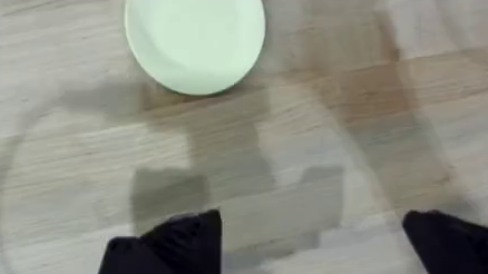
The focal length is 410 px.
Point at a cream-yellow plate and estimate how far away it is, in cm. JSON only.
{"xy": [194, 25], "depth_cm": 33.5}
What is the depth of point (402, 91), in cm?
37.6
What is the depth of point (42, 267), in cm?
34.9
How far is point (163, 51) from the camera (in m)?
0.334
